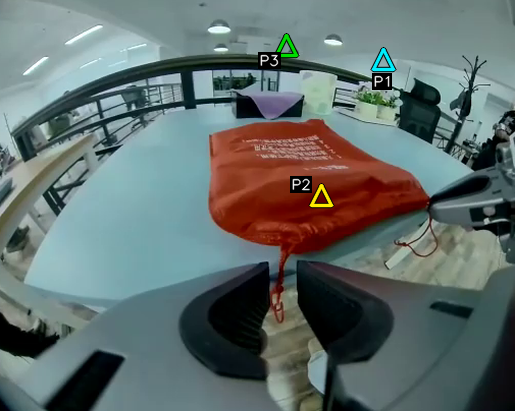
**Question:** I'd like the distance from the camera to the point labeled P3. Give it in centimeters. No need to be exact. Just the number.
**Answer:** 391

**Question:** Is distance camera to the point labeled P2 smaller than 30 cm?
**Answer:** yes

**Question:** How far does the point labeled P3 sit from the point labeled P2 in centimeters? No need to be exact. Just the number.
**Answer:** 714

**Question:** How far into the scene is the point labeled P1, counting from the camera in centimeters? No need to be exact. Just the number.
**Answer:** 217

